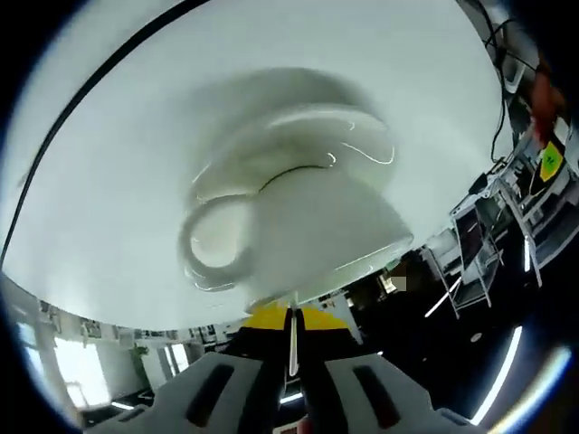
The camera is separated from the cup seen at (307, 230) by seventy millimetres.
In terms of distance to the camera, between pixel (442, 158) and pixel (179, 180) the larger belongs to pixel (442, 158).
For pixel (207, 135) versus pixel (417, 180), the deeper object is pixel (417, 180).
